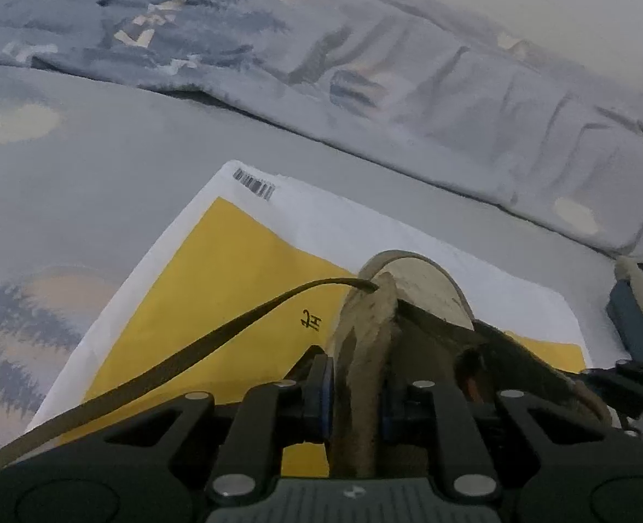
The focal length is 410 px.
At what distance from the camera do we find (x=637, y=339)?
0.359 metres

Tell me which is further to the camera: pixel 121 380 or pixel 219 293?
pixel 219 293

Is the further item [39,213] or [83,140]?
[83,140]

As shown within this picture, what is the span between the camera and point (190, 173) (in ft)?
1.073

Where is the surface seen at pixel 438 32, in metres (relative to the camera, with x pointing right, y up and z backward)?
(0.228, 0.465, -0.709)

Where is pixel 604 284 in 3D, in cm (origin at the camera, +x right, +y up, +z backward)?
(41.8, -3.3, -50.2)

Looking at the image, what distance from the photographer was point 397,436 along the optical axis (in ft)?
0.304

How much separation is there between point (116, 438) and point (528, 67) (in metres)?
1.030

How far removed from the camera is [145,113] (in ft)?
1.233

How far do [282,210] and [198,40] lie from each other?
17.22 inches

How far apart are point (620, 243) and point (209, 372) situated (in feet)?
2.537

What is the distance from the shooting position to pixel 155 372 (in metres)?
0.166

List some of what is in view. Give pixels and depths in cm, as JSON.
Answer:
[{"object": "yellow-and-white bag", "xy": [200, 288], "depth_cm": 21.1}, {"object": "bed", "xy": [57, 167], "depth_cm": 26.9}]

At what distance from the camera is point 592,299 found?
44.9 centimetres

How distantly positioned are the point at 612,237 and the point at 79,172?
0.822 m

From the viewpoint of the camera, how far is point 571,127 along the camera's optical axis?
703 millimetres

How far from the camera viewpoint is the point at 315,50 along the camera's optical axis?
0.595 meters
